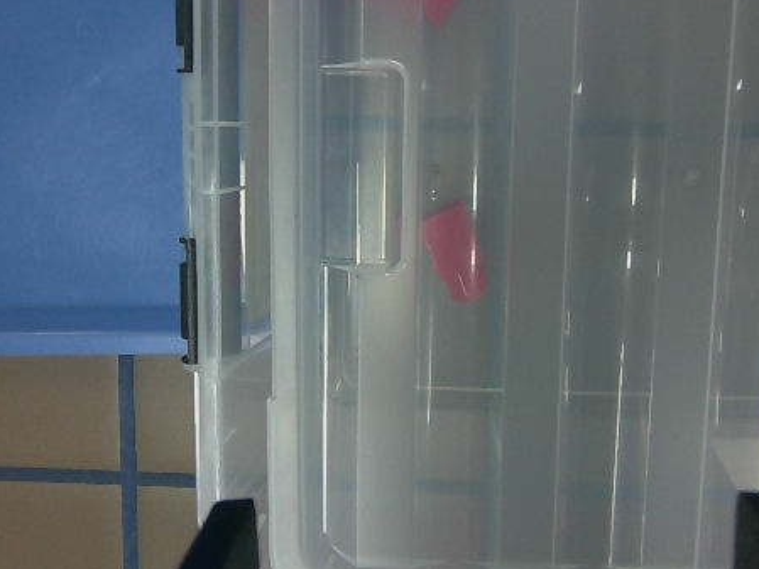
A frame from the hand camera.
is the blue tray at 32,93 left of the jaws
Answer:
Yes
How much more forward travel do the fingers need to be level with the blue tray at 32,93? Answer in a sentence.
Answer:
Ignoring sideways offset, the blue tray at 32,93 is ahead of the fingertips along the tool axis by 32.6 centimetres.
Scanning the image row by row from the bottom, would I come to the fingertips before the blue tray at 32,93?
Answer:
Yes.
